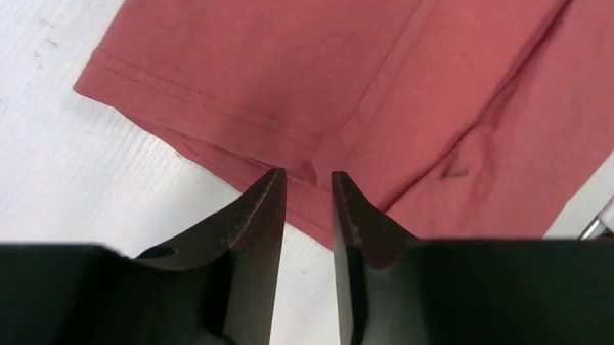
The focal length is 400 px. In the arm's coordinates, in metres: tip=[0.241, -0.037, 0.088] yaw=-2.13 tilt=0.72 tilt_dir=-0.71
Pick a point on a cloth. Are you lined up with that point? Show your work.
Cloth: at (440, 40)
Where the gripper would land if lowered straight down: (296, 141)
Error right in the image ≈ 0.080 m
Error up in the image ≈ 0.056 m
Image right, in the arm's axes = (cos(yaw), sin(yaw)) = (cos(-2.13), sin(-2.13)) = (-0.531, -0.848)
Image up, in the arm's axes = (-sin(yaw), cos(yaw)) = (0.848, -0.531)
Move = error right × image right + error up × image up = 0.080 × (-0.531, -0.848) + 0.056 × (0.848, -0.531) = (0.005, -0.098) m
Target = tip + move = (0.241, -0.037) + (0.005, -0.098) = (0.246, -0.135) m
Distance to move = √(0.005² + (-0.098)²) = 0.098 m
Lined up (within 0.02 m)? 0.098 ≥ 0.02, so no
